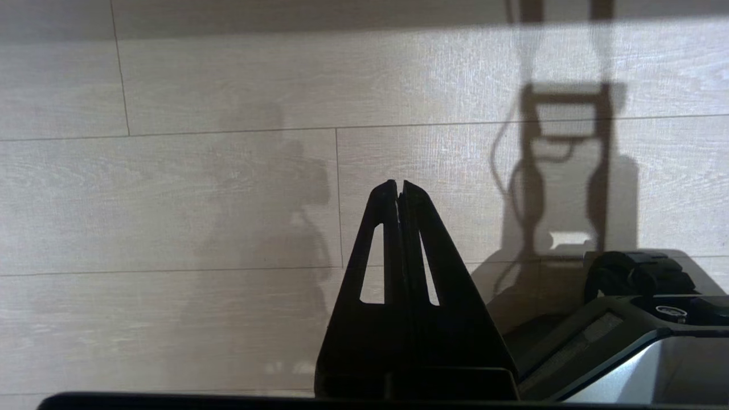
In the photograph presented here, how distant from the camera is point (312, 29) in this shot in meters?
0.48

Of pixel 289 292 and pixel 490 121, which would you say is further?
pixel 289 292

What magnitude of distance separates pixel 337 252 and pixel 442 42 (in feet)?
1.04

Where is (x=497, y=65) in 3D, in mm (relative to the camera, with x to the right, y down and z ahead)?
(171, -185, 482)

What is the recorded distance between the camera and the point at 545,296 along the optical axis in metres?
0.54

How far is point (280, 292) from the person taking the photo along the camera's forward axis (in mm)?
543

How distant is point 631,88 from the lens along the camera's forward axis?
48.3 centimetres

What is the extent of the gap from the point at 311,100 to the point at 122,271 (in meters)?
0.38

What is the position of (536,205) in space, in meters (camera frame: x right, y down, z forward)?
(0.236, -0.002, 0.515)

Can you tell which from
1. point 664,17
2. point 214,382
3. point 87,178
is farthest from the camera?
point 214,382

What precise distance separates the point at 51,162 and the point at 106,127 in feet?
0.32

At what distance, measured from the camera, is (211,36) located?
1.586 feet

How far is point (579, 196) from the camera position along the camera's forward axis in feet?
1.68

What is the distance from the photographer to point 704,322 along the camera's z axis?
30.0 cm

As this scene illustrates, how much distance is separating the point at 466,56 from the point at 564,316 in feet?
1.30

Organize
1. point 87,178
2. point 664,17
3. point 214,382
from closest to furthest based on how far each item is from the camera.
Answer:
point 664,17 < point 87,178 < point 214,382

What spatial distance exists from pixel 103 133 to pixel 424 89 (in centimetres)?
44.6

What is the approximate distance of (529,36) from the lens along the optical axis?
0.47m

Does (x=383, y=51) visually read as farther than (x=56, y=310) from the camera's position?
No

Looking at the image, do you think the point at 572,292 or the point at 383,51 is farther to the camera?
the point at 572,292

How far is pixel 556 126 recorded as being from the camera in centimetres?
49.4

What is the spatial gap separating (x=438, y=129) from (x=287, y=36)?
23.3cm

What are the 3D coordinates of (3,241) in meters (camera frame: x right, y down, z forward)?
(-0.535, 0.052, 0.538)
